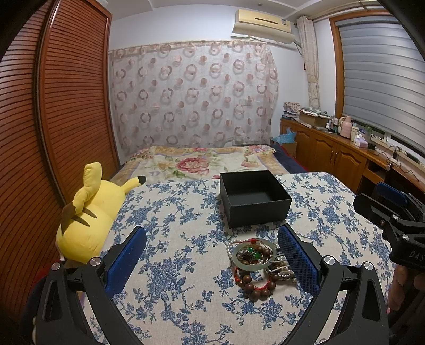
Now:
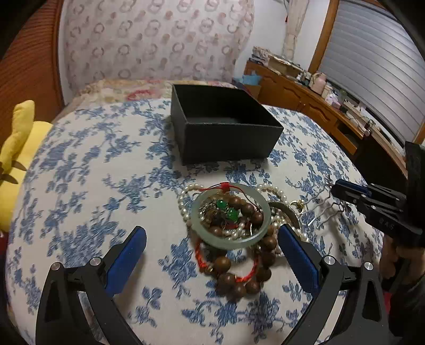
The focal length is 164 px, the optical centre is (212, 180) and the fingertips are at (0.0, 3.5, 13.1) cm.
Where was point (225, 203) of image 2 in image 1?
[253, 249]
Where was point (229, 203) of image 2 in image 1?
[255, 249]
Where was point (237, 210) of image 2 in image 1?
[260, 253]
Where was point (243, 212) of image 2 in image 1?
[264, 254]
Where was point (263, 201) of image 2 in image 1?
[274, 247]
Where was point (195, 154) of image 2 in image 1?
[237, 222]
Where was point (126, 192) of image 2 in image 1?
[196, 243]
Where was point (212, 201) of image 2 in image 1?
[246, 248]
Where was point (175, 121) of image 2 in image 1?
[223, 198]
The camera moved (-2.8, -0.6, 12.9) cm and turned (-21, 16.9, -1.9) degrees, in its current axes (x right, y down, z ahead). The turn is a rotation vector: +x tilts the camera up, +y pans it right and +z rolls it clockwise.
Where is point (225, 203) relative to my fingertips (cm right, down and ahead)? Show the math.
Match in image 1: (253, 249)
Lens distortion: too large to triangulate
Depth by eye ≈ 14.8 cm
Right of the camera = (x − centre x) × depth ÷ focal length = (225 − 212) × 14.8 ÷ 164 = 1.2 cm
Down from the camera = (y − centre y) × depth ÷ focal length = (203 − 180) × 14.8 ÷ 164 = 2.1 cm
Offset = (right, down, depth) − fingertips = (1.2, 2.1, 14.8) − (0.0, 3.5, 13.1) = (1.2, -1.4, 1.7) cm
Between the fingers? no
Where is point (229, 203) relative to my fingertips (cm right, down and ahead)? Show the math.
Match in image 1: (255, 249)
Lens distortion: too large to triangulate
Depth by eye ≈ 15.3 cm
Right of the camera = (x − centre x) × depth ÷ focal length = (229 − 212) × 15.3 ÷ 164 = 1.6 cm
Down from the camera = (y − centre y) × depth ÷ focal length = (203 − 180) × 15.3 ÷ 164 = 2.1 cm
Offset = (right, down, depth) − fingertips = (1.6, 2.1, 15.3) − (0.0, 3.5, 13.1) = (1.6, -1.4, 2.2) cm
Between the fingers? no
